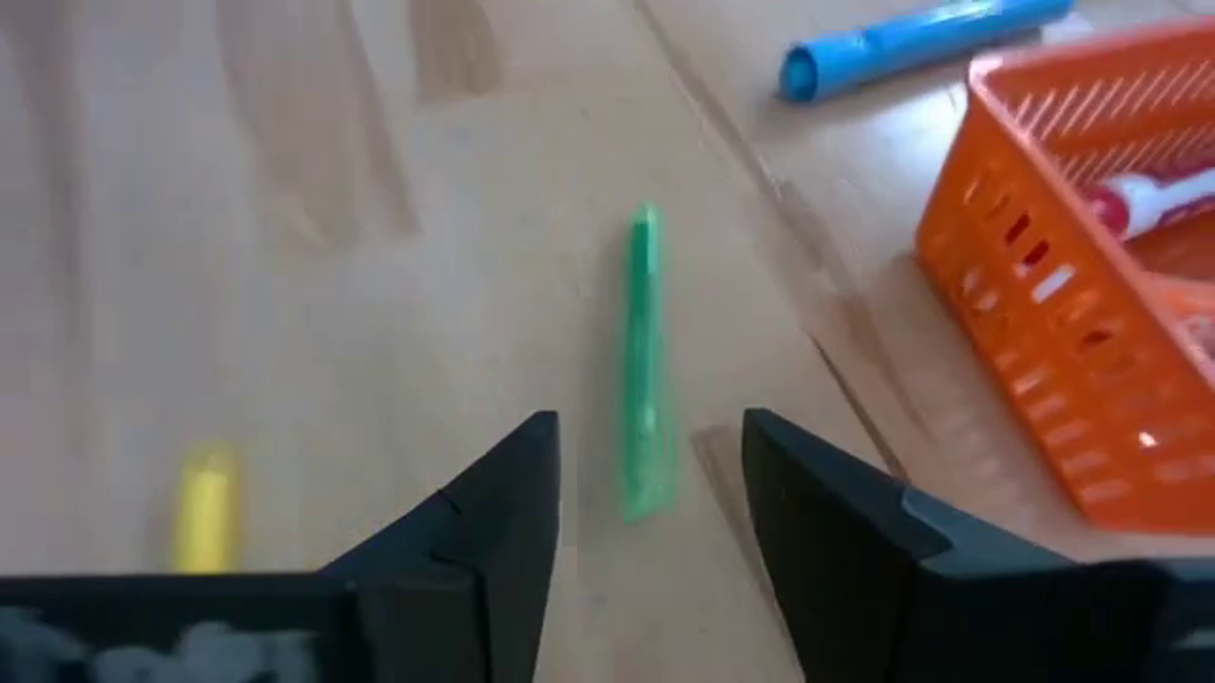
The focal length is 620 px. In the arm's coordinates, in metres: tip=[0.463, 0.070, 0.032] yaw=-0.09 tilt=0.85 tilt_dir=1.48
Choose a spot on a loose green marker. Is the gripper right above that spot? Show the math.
Loose green marker: pixel (646, 361)
Where the gripper would land: (648, 498)
Offset right in the image ≈ 0.001 m
Offset up in the image ≈ 0.034 m
Image right, in the arm's axes = (cos(yaw), sin(yaw)) = (cos(-0.09), sin(-0.09)) = (0.996, -0.090)
Image up, in the arm's axes = (-sin(yaw), cos(yaw)) = (0.090, 0.996)
Move = offset right * image right + offset up * image up = 0.001 * (0.996, -0.090) + 0.034 * (0.090, 0.996) = (0.004, 0.034) m
Goal = tip + move = (0.463, 0.070) + (0.004, 0.034) = (0.467, 0.104) m
Length of the move = sqrt(0.004^2 + 0.034^2) = 0.034 m
Lined up (within 0.02 m)? 0.034 >= 0.02, so no
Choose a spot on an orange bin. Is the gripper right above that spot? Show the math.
Orange bin: pixel (1090, 302)
Where the gripper would land: (648, 498)
Offset right in the image ≈ 0.089 m
Offset up in the image ≈ 0.030 m
Image right, in the arm's axes = (cos(yaw), sin(yaw)) = (cos(-0.09), sin(-0.09)) = (0.996, -0.090)
Image up, in the arm's axes = (-sin(yaw), cos(yaw)) = (0.090, 0.996)
Move = offset right * image right + offset up * image up = 0.089 * (0.996, -0.090) + 0.030 * (0.090, 0.996) = (0.091, 0.022) m
Goal = tip + move = (0.463, 0.070) + (0.091, 0.022) = (0.554, 0.092) m
Length of the move = sqrt(0.091^2 + 0.022^2) = 0.094 m
Lined up (within 0.02 m)? 0.094 >= 0.02, so no
